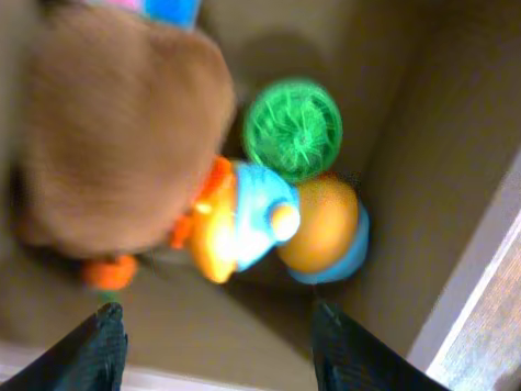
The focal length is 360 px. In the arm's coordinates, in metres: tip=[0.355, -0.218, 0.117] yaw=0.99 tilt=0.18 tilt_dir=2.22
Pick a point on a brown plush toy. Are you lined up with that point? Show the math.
Brown plush toy: at (131, 98)
Going straight down, the gripper lands at: (210, 228)
Offset right in the picture ≈ -0.025 m
Offset up in the picture ≈ 0.056 m
Picture right, in the arm's axes = (cos(yaw), sin(yaw)) = (cos(0.99), sin(0.99)) = (0.549, 0.836)
Picture up, in the arm's axes = (-sin(yaw), cos(yaw)) = (-0.836, 0.549)
Move = offset right × picture right + offset up × picture up = -0.025 × (0.549, 0.836) + 0.056 × (-0.836, 0.549) = (-0.061, 0.010) m
Goal = tip + move = (0.355, -0.218) + (-0.061, 0.010) = (0.294, -0.208) m
Length of the move = √((-0.061)² + 0.010²) = 0.062 m
Lined up (within 0.02 m)? 0.062 ≥ 0.02, so no
